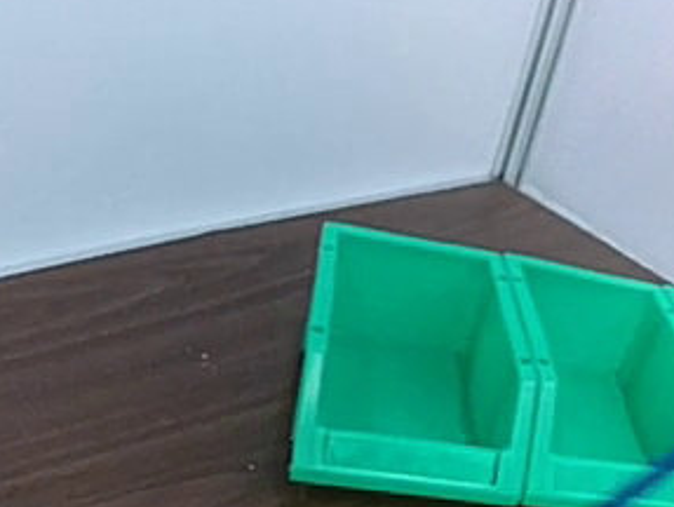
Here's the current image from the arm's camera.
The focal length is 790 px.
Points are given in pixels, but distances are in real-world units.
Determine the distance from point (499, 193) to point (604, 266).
Around 0.158 metres
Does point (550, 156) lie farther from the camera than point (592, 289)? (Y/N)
Y
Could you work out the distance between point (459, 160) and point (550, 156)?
Around 0.116 metres
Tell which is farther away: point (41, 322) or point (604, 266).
Point (604, 266)
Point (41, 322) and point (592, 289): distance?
Around 0.370 metres
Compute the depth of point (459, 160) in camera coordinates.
Around 0.858 metres
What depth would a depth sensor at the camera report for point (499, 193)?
Around 0.841 metres
